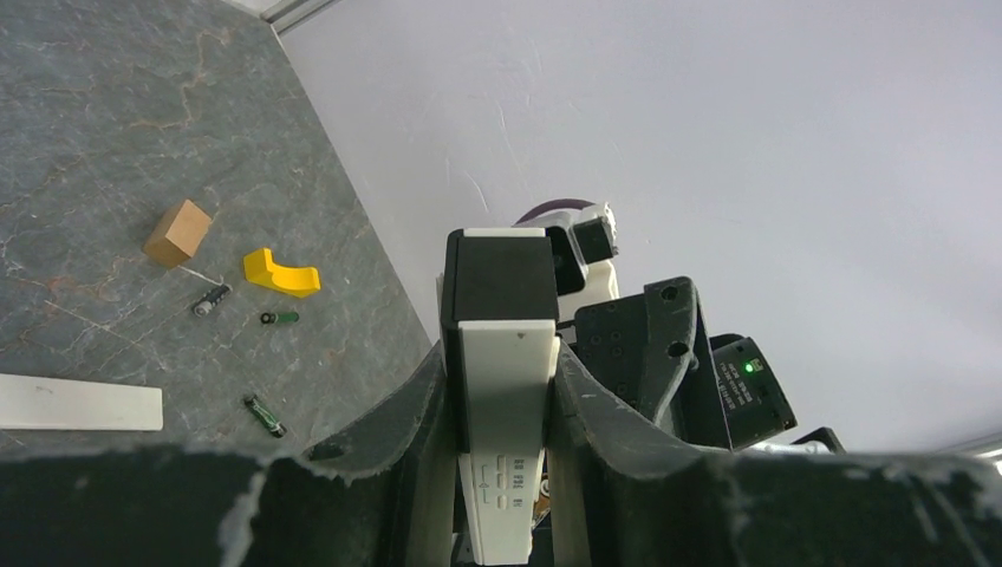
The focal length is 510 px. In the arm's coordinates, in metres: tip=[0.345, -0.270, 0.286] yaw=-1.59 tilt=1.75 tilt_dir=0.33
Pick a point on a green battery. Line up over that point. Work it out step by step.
Green battery: pixel (252, 402)
Spot straight below the gripper: left of the image
Offset right in the image ≈ 0.070 m
Offset up in the image ≈ 0.198 m
Image right, in the arm's axes = (cos(yaw), sin(yaw)) = (cos(-1.59), sin(-1.59)) = (-0.019, -1.000)
Image up, in the arm's axes = (-sin(yaw), cos(yaw)) = (1.000, -0.019)
Move = offset right * image right + offset up * image up = 0.070 * (-0.019, -1.000) + 0.198 * (1.000, -0.019) = (0.197, -0.074) m
Target = tip + move = (0.345, -0.270) + (0.197, -0.074) = (0.542, -0.344) m
Distance to move = sqrt(0.197^2 + (-0.074)^2) = 0.210 m
Already lined up (within 0.02 m)? 0.210 >= 0.02, so no
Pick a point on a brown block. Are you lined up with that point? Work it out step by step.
Brown block: pixel (171, 242)
Spot straight below the gripper: left of the image
Offset right in the image ≈ -0.063 m (as if seen from straight overhead; perspective puts the point's pixel right of the landing spot)
Offset up in the image ≈ 0.223 m
Image right, in the arm's axes = (cos(yaw), sin(yaw)) = (cos(-1.59), sin(-1.59)) = (-0.019, -1.000)
Image up, in the arm's axes = (-sin(yaw), cos(yaw)) = (1.000, -0.019)
Move = offset right * image right + offset up * image up = -0.063 * (-0.019, -1.000) + 0.223 * (1.000, -0.019) = (0.224, 0.059) m
Target = tip + move = (0.345, -0.270) + (0.224, 0.059) = (0.569, -0.211) m
Distance to move = sqrt(0.224^2 + 0.059^2) = 0.232 m
Lined up (within 0.02 m)? 0.232 >= 0.02, so no
